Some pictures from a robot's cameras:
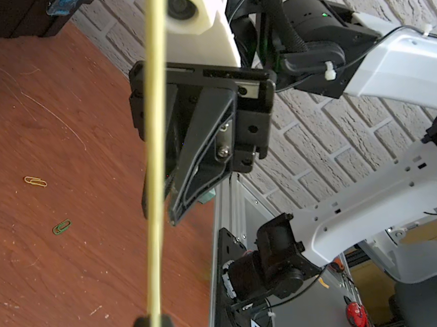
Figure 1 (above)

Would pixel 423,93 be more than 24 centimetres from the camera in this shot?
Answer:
Yes
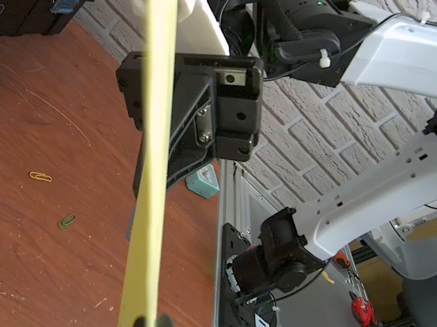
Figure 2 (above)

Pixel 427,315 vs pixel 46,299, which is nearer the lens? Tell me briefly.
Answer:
It looks like pixel 46,299 is nearer.
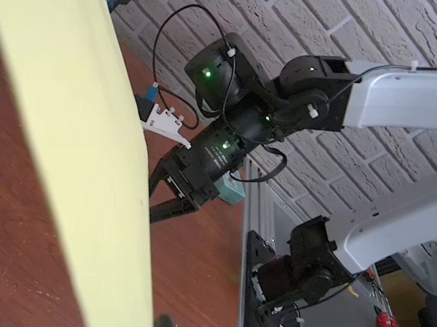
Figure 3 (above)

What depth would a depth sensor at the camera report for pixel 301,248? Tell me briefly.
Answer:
53.2 centimetres from the camera.
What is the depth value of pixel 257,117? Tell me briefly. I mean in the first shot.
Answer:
23.1 centimetres, roughly.
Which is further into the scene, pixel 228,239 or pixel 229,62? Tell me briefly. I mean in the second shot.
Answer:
Pixel 228,239 is further.
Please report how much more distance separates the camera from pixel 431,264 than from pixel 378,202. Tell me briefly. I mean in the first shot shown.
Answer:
114.1 centimetres more distance.
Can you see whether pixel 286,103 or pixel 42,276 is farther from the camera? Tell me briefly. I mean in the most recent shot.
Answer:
I think pixel 286,103.
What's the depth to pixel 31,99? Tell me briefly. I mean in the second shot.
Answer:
About 41.6 centimetres.
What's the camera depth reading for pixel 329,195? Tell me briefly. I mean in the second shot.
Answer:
About 50.1 centimetres from the camera.
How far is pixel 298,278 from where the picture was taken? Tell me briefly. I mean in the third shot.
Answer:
Roughly 53.1 centimetres from the viewpoint.
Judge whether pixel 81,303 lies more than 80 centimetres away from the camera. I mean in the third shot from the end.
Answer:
No
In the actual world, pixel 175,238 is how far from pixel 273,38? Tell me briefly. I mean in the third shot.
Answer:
Straight line: 40.1 centimetres.
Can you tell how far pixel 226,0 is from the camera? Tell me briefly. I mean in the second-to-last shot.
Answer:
Maybe 27.8 centimetres.
